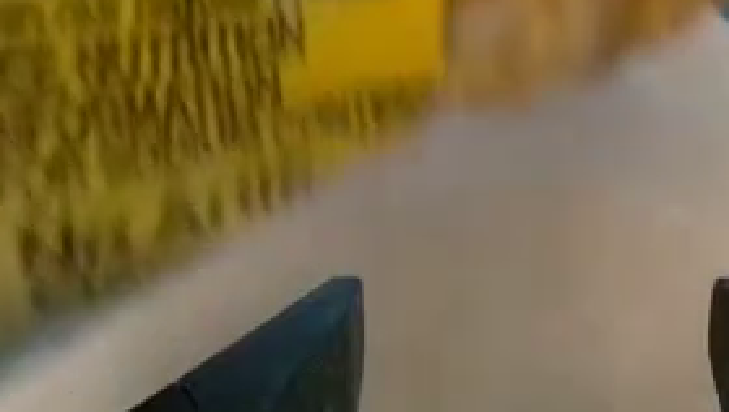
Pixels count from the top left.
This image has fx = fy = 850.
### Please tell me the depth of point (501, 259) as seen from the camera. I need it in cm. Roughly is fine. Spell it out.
Thirteen centimetres

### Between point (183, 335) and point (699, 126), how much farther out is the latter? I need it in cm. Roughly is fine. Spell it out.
Two centimetres

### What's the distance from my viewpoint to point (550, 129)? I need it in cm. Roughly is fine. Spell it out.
Fourteen centimetres

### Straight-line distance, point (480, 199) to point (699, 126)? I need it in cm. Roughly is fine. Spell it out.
Four centimetres

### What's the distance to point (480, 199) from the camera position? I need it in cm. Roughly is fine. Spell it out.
Thirteen centimetres

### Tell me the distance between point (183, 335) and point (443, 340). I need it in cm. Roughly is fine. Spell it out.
Four centimetres

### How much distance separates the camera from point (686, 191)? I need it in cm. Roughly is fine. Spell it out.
Thirteen centimetres

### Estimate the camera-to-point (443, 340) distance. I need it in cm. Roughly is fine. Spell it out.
Twelve centimetres

